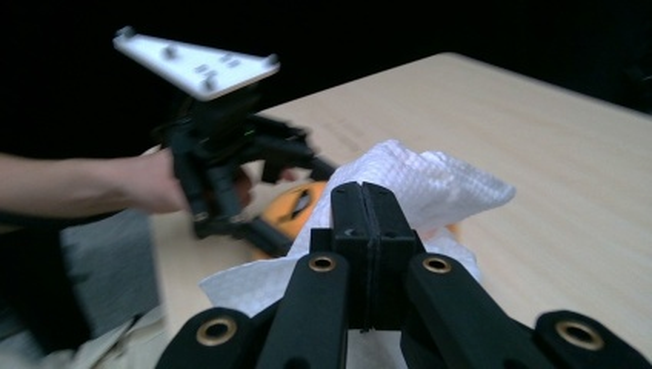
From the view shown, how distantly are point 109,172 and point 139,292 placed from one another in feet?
3.340

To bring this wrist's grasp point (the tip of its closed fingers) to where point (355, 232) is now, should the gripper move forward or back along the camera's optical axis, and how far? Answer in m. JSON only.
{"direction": "back", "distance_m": 0.033}

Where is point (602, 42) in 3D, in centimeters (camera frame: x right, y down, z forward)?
(112.4, -57.8, 135.0)

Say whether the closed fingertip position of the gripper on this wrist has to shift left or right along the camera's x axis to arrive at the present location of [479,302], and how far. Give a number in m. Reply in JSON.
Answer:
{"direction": "right", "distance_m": 0.018}

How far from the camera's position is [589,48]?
1.381 metres

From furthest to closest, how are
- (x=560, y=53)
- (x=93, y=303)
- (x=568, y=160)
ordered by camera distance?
1. (x=560, y=53)
2. (x=93, y=303)
3. (x=568, y=160)

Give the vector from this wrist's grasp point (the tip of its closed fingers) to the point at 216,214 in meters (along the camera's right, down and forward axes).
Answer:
(-0.079, 0.013, 0.102)

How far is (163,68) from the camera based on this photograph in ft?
0.675

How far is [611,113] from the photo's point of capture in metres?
0.446

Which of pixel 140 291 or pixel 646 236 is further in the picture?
pixel 140 291

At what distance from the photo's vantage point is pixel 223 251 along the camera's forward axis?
32.9cm

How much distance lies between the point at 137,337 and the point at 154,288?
2.945 ft

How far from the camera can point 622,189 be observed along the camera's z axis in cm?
33.5

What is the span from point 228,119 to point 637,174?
1.360 feet

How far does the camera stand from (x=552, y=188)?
0.347m

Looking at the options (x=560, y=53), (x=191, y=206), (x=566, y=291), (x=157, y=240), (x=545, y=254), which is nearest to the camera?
(x=191, y=206)

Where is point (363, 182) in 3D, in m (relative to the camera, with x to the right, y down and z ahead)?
(0.013, -0.001, 0.117)

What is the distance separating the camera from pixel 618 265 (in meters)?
0.271

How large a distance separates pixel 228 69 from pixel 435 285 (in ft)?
0.652

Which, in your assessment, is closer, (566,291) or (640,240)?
(566,291)

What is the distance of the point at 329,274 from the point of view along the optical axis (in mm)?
66

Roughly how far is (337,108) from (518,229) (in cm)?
32.6

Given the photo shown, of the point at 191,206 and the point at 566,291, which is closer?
the point at 191,206

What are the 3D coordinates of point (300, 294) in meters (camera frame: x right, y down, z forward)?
(-0.005, 0.020, 0.062)

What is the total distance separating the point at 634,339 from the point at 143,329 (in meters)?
0.417

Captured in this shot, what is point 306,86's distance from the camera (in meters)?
0.811

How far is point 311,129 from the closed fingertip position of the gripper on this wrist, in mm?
395
